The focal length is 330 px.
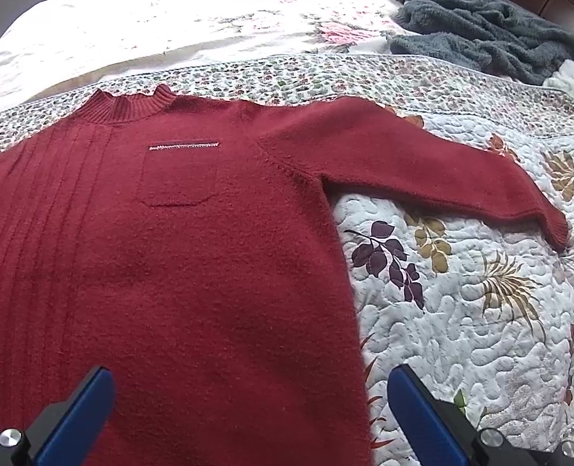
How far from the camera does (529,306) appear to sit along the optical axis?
0.28 meters

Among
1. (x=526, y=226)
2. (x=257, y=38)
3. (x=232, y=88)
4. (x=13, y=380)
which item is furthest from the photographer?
(x=257, y=38)

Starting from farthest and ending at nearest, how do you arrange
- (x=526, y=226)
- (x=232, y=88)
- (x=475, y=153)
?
(x=232, y=88), (x=475, y=153), (x=526, y=226)

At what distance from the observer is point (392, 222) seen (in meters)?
0.32

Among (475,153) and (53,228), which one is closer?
(53,228)

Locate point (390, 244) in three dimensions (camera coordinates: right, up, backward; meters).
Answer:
(0.095, -0.009, -0.295)

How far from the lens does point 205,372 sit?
23.5 cm

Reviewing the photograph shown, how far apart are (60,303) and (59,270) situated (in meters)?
0.04

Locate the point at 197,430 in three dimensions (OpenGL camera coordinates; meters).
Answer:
(-0.064, -0.146, -0.209)

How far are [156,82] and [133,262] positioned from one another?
36.8 centimetres

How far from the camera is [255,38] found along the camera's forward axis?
59.6cm

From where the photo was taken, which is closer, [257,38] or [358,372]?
[358,372]

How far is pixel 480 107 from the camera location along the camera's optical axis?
485 mm

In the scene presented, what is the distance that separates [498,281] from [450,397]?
131 millimetres

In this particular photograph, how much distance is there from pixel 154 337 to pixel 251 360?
81mm

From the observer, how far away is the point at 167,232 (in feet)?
0.99

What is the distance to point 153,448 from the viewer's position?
0.644ft

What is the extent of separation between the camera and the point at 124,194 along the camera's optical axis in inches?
12.81

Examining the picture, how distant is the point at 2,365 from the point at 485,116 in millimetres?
731

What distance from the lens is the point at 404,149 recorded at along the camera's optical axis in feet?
1.25

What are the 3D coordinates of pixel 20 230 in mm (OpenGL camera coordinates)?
(-296, 14, -285)

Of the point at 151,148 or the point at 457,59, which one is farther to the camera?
the point at 457,59

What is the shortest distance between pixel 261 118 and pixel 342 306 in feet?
0.91
